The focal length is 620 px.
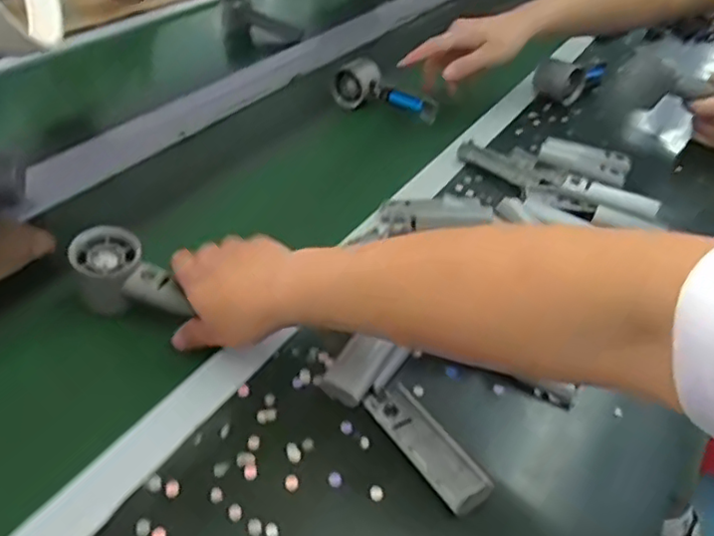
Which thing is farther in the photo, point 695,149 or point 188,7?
point 188,7

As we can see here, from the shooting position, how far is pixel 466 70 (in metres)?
0.839

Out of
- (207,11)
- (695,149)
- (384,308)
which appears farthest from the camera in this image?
(207,11)

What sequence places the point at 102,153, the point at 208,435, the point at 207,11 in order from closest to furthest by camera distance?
the point at 208,435 → the point at 207,11 → the point at 102,153

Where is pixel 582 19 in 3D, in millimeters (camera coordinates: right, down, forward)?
(424, -468, 1175)

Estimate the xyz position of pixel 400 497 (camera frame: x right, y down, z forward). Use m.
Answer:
(0.029, 0.151, 0.410)

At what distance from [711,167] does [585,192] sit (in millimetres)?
308

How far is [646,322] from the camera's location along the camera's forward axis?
30.7cm

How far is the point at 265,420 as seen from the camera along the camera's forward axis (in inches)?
17.98

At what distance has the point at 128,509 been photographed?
39.8 cm

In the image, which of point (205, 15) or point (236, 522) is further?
point (205, 15)

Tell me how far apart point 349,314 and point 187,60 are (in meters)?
1.115

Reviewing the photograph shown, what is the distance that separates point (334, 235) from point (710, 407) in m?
1.040

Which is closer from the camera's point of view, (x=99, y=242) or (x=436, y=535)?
(x=436, y=535)

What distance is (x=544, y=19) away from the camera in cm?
121.1

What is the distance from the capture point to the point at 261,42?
49.03 inches

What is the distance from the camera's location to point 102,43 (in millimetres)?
1368

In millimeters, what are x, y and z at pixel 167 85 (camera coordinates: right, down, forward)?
(-434, -419, 1432)

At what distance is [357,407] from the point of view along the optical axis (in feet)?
1.510

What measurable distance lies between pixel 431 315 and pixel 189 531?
202mm

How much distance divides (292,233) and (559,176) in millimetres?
679

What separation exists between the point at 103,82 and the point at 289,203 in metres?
0.578

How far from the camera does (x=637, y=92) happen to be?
103.9cm
